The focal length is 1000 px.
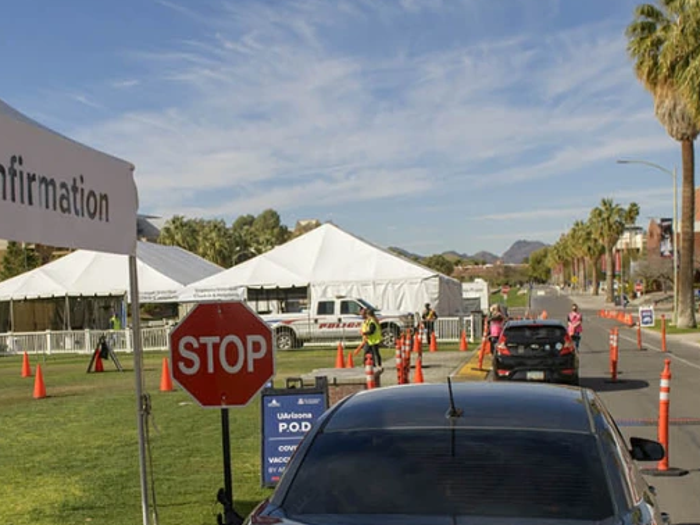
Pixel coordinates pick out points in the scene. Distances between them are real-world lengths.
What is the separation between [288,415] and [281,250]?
3538 cm

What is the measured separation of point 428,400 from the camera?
16.0 ft

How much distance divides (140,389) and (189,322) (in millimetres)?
810

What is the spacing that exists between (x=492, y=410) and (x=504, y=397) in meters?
0.27

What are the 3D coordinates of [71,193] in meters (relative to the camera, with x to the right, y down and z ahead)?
(-1.85, -0.45, 6.53)

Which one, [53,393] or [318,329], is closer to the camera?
[53,393]

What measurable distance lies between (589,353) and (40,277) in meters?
25.1

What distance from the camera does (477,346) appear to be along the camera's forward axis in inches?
1462

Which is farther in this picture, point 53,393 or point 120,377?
point 120,377

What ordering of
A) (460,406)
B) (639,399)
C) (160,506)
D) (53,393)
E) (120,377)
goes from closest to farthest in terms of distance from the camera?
(460,406) < (160,506) < (639,399) < (53,393) < (120,377)

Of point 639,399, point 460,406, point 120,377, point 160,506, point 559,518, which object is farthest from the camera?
point 120,377

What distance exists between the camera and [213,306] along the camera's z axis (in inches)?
313

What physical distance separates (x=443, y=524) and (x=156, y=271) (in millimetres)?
42254

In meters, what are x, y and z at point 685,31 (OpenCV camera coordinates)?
(11.54, -7.93, 36.62)

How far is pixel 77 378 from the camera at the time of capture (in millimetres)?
28082

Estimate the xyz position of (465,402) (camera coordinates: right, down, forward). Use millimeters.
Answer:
(553, 679, 4850)

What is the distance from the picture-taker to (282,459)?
30.7ft

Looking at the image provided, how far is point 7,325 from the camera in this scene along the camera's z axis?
53075 millimetres

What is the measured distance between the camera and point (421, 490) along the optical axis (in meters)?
4.02

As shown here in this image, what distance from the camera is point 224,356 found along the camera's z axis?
7.88m

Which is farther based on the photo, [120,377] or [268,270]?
[268,270]

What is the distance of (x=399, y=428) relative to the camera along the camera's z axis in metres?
4.50

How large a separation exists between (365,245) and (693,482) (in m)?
33.9
